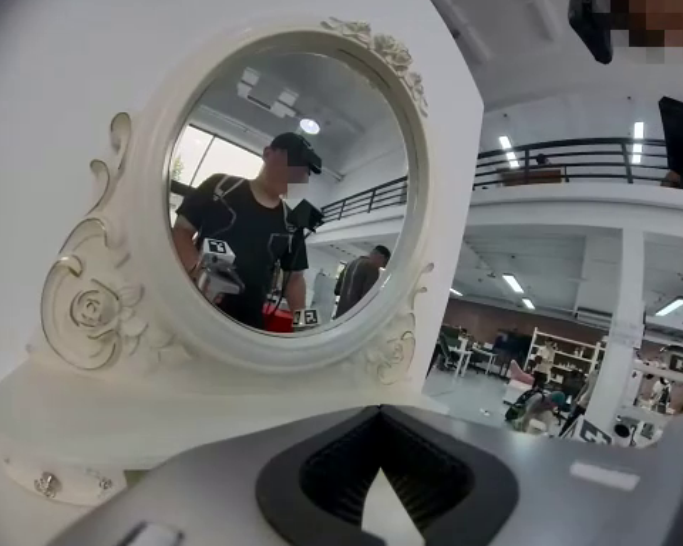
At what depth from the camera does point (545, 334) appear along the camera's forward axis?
3599 millimetres

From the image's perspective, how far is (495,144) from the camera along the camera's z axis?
360.9 centimetres

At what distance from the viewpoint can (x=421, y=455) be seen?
0.060 metres

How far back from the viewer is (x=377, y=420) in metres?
0.087

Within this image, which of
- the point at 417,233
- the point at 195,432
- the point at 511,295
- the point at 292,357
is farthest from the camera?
the point at 511,295

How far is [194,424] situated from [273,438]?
8.99 inches

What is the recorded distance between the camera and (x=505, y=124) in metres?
3.205

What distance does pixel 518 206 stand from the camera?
1.947 metres

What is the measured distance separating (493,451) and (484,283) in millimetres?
5038

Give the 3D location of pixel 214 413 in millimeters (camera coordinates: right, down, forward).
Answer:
(-179, 180, 239)

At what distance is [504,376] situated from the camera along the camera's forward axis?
157.65 inches

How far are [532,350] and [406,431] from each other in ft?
19.863

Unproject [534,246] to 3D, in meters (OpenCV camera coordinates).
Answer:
(2.777, -0.483, 2.420)

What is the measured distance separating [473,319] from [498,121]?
176.62 inches

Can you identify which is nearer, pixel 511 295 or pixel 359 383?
pixel 359 383

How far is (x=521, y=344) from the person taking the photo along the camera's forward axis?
12.949 ft

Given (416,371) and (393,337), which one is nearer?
(393,337)

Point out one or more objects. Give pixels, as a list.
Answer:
- round mirror (292,191)
